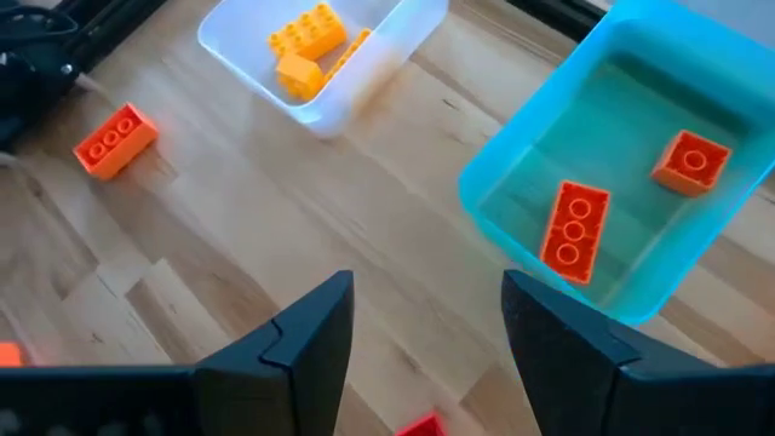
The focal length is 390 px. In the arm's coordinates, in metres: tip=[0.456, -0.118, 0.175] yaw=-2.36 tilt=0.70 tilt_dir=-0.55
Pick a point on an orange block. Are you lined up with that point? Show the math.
Orange block: at (574, 230)
Spot straight below the gripper: (462, 322)
Error right in the picture ≈ 0.078 m
Error up in the picture ≈ 0.057 m
Picture right, in the arm's axes = (cos(yaw), sin(yaw)) = (cos(-2.36), sin(-2.36)) = (-0.710, -0.704)
Picture up, in the arm's axes = (-sin(yaw), cos(yaw)) = (0.704, -0.710)
Move = error right × picture right + error up × picture up = 0.078 × (-0.710, -0.704) + 0.057 × (0.704, -0.710) = (-0.015, -0.095) m
Target = tip + move = (0.456, -0.118) + (-0.015, -0.095) = (0.441, -0.213) m
Length of the move = √((-0.015)² + (-0.095)²) = 0.096 m
Lined up (within 0.02 m)? 0.096 ≥ 0.02, so no
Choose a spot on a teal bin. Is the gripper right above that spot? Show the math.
Teal bin: at (662, 74)
Spot straight below the gripper: (462, 322)
Error right in the picture ≈ 0.156 m
Error up in the picture ≈ 0.174 m
Picture right, in the arm's axes = (cos(yaw), sin(yaw)) = (cos(-2.36), sin(-2.36)) = (-0.710, -0.704)
Picture up, in the arm's axes = (-sin(yaw), cos(yaw)) = (0.704, -0.710)
Move = error right × picture right + error up × picture up = 0.156 × (-0.710, -0.704) + 0.174 × (0.704, -0.710) = (0.012, -0.233) m
Target = tip + move = (0.456, -0.118) + (0.012, -0.233) = (0.468, -0.351) m
Length of the move = √(0.012² + (-0.233)²) = 0.233 m
Lined up (within 0.02 m)? 0.233 ≥ 0.02, so no
